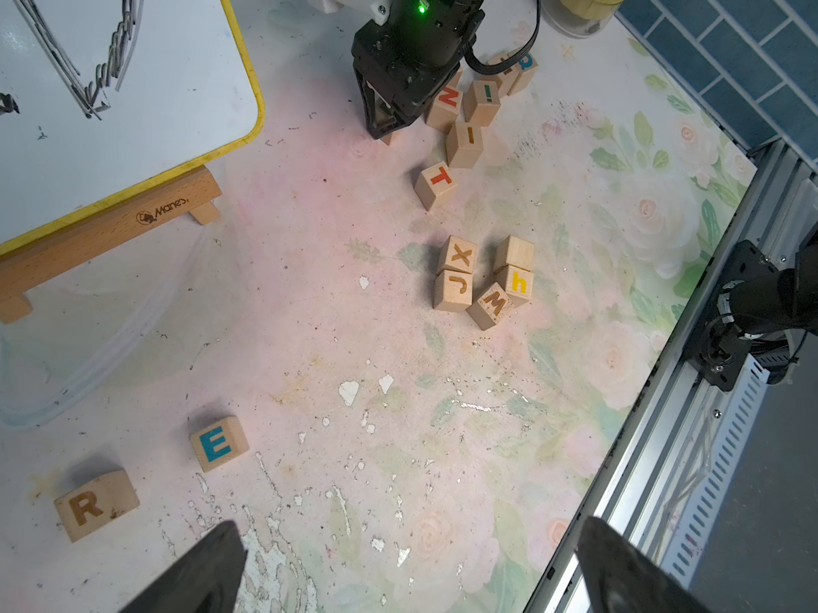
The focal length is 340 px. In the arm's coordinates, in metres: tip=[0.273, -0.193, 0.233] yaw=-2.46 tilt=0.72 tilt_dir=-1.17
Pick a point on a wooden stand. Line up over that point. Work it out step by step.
Wooden stand: pixel (70, 248)
Where the gripper would land: (351, 444)
Offset right in the picture ≈ -0.199 m
Offset up in the picture ≈ 0.131 m
Picture right, in the arm's axes = (cos(yaw), sin(yaw)) = (cos(-2.46), sin(-2.46)) = (-0.777, -0.630)
Picture up, in the arm's axes = (-sin(yaw), cos(yaw)) = (0.630, -0.777)
Move = offset right × picture right + offset up × picture up = -0.199 × (-0.777, -0.630) + 0.131 × (0.630, -0.777) = (0.237, 0.024) m
Target = tip + move = (0.273, -0.193) + (0.237, 0.024) = (0.510, -0.169) m
Distance to move = √(0.237² + 0.024²) = 0.238 m
Already lined up (within 0.02 m)? 0.238 ≥ 0.02, so no
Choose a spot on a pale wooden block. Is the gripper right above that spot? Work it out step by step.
Pale wooden block: pixel (452, 284)
Where the gripper would land: (351, 444)
Offset right in the picture ≈ 0.087 m
Offset up in the picture ≈ 0.136 m
Picture right, in the arm's axes = (cos(yaw), sin(yaw)) = (cos(-2.46), sin(-2.46)) = (-0.777, -0.630)
Picture up, in the arm's axes = (-sin(yaw), cos(yaw)) = (0.630, -0.777)
Move = offset right × picture right + offset up × picture up = 0.087 × (-0.777, -0.630) + 0.136 × (0.630, -0.777) = (0.018, -0.160) m
Target = tip + move = (0.273, -0.193) + (0.018, -0.160) = (0.291, -0.353) m
Distance to move = √(0.018² + (-0.160)²) = 0.161 m
Lined up (within 0.02 m)? 0.161 ≥ 0.02, so no
